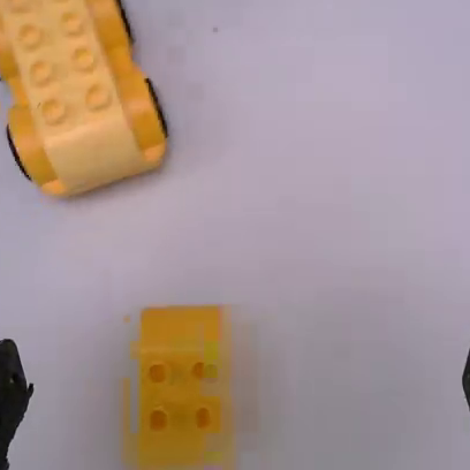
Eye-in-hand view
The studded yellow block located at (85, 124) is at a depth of 16.4 cm.
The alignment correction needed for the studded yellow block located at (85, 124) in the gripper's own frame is 5.8 cm to the left and 2.5 cm up.
